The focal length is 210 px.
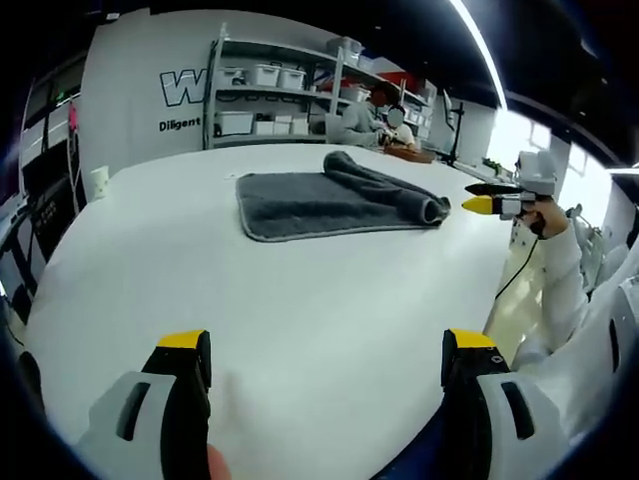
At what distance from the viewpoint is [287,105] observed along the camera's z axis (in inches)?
99.56

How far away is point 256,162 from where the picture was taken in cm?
66.0

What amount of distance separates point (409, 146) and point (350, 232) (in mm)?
2281

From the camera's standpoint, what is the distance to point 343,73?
2471 millimetres

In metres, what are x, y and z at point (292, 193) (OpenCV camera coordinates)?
(-0.059, -0.090, 0.394)

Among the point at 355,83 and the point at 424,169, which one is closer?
the point at 424,169

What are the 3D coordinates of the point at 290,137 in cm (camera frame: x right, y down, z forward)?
(-41.4, -128.3, 240.0)

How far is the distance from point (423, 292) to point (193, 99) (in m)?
2.802

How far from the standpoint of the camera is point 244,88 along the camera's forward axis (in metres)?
1.582

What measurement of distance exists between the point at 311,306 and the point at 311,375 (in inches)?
2.73

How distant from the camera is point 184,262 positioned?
21.3cm

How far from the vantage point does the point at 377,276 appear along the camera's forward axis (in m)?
0.239

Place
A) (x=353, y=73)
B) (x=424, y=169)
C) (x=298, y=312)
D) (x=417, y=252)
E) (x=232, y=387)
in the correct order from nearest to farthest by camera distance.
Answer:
(x=232, y=387)
(x=298, y=312)
(x=417, y=252)
(x=424, y=169)
(x=353, y=73)

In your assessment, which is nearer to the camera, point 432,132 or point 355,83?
point 355,83

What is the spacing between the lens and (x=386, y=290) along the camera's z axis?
219 millimetres

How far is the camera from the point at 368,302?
0.664 ft

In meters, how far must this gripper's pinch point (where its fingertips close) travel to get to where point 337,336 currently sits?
0.053

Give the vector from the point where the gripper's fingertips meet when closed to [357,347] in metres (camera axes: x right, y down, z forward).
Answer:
(0.031, 0.037, 0.032)

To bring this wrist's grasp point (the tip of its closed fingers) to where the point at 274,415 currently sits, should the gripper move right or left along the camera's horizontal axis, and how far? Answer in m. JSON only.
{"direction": "left", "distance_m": 0.030}

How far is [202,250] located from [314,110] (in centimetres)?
324.1

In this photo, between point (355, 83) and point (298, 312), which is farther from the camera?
point (355, 83)

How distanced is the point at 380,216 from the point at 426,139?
16.785 ft

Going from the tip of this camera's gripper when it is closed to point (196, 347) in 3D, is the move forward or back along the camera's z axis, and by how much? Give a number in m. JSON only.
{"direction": "back", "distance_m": 0.047}

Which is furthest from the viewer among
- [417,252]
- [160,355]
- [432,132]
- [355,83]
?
[432,132]

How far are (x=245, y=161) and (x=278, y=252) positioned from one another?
542 mm

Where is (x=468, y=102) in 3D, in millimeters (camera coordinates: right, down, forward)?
(4320, -4094, 4143)

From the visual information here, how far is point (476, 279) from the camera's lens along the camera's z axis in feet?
0.813
